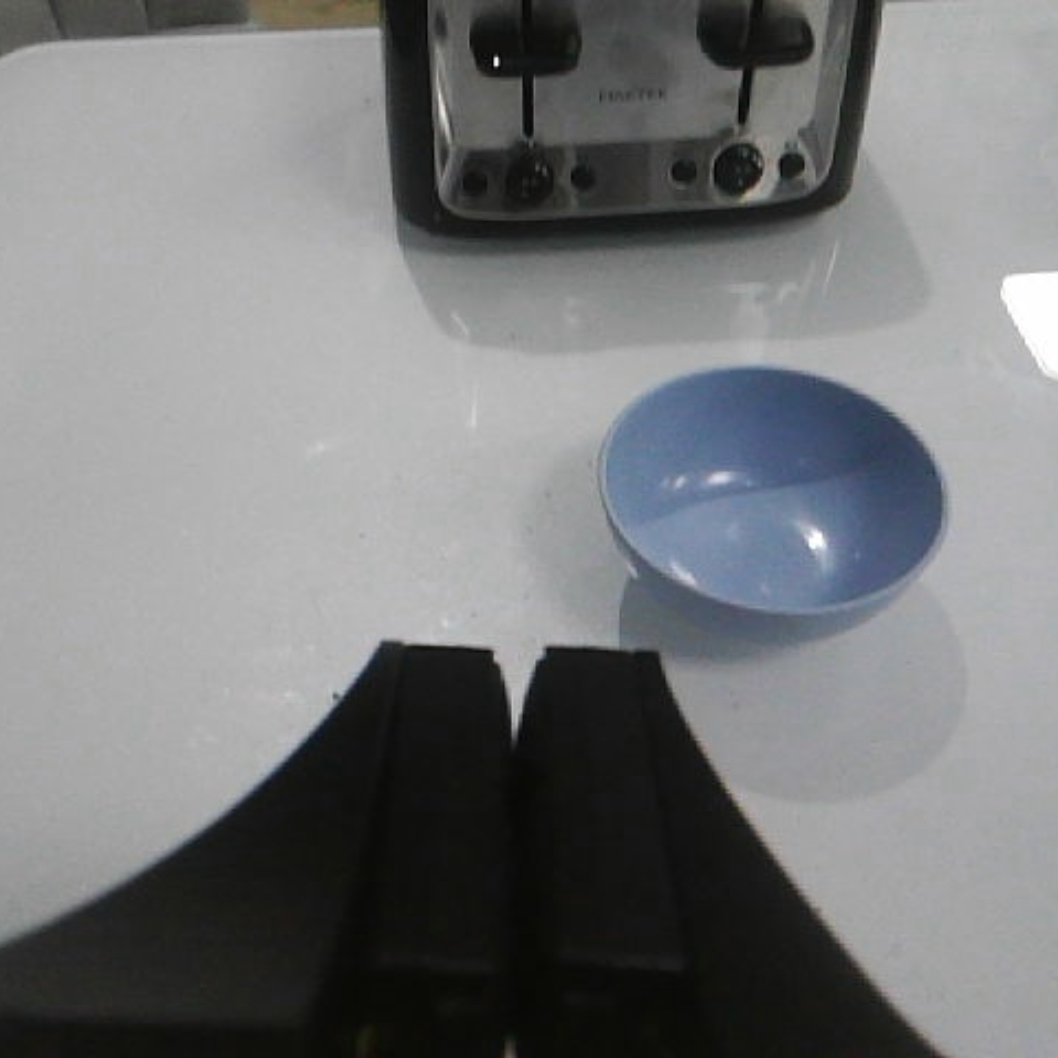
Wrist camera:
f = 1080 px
<question>Am I right that the blue bowl is wider than 20 centimeters?
1. Yes
2. No</question>
<answer>2.</answer>
<question>Find the depth of the blue bowl.
1. 26.0 centimeters
2. 48.4 centimeters</question>
<answer>2.</answer>
